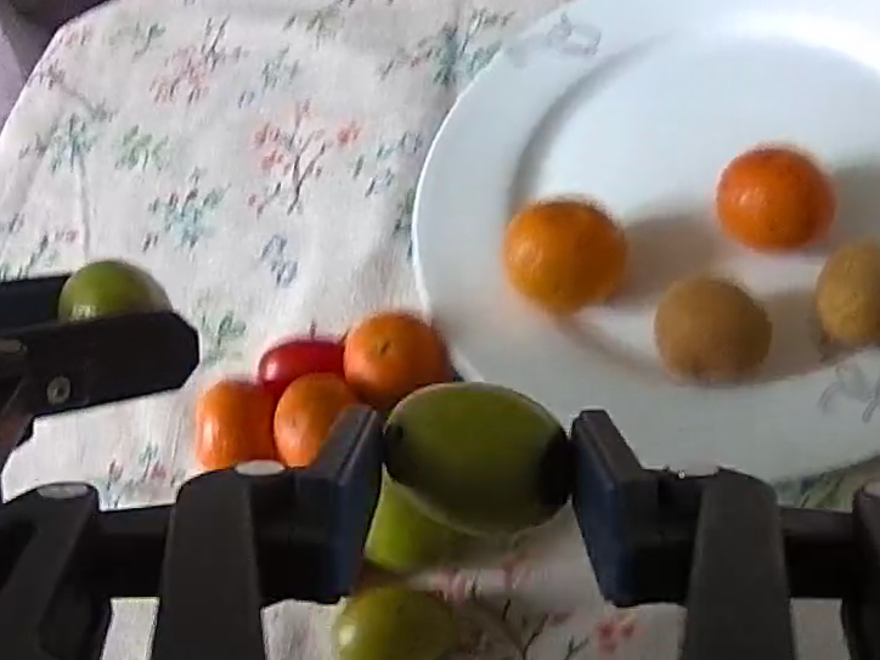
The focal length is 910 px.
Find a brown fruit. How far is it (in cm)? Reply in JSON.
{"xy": [709, 330], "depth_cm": 22.2}
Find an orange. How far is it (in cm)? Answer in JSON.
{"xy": [776, 197], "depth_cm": 23.6}
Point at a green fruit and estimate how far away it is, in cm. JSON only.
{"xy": [391, 631], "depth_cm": 20.2}
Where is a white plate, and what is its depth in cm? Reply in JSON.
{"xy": [641, 88], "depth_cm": 31.3}
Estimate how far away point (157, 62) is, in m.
0.444
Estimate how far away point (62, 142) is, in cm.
42.2
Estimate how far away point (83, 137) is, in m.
0.422
